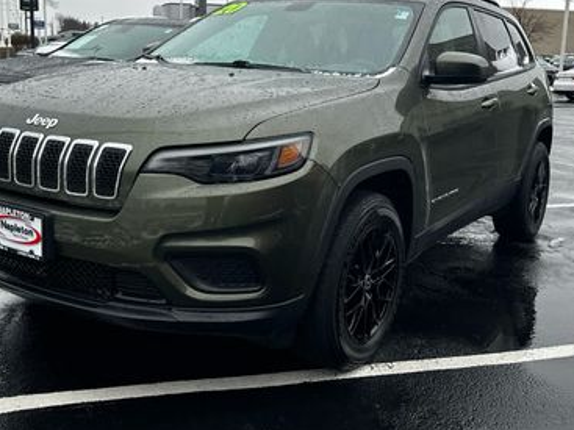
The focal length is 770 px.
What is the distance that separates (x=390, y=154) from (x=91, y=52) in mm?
5954

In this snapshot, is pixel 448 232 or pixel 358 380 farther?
pixel 448 232

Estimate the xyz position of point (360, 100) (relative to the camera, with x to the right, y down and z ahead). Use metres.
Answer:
(0.33, -0.51, 3.43)

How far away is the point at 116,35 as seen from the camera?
29.7 feet

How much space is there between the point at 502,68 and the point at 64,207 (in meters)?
3.41

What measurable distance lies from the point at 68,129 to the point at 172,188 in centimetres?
53

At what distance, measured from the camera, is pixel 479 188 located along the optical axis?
4.77 meters

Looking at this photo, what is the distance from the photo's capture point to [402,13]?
4.22 metres

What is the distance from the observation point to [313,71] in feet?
12.8

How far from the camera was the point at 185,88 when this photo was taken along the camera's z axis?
11.0 ft

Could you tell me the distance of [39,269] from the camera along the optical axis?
3.13 m

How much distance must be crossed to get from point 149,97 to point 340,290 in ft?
3.79

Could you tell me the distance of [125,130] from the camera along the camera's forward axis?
2.93 metres

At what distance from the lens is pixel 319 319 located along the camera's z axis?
3.31 m

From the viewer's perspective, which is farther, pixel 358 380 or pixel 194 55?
pixel 194 55

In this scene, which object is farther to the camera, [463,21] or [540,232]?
[540,232]

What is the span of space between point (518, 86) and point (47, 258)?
3656 millimetres

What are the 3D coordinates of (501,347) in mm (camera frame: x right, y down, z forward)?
(1100, 681, 4076)

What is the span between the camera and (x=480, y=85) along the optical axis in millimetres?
4597

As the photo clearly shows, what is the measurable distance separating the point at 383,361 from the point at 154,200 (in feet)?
5.07

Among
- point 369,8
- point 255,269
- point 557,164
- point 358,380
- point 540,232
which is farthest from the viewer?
point 557,164

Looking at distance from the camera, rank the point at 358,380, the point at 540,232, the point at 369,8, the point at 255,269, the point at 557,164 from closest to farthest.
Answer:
the point at 255,269
the point at 358,380
the point at 369,8
the point at 540,232
the point at 557,164

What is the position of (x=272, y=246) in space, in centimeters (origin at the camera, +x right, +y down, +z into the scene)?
(-5, 12, 295)
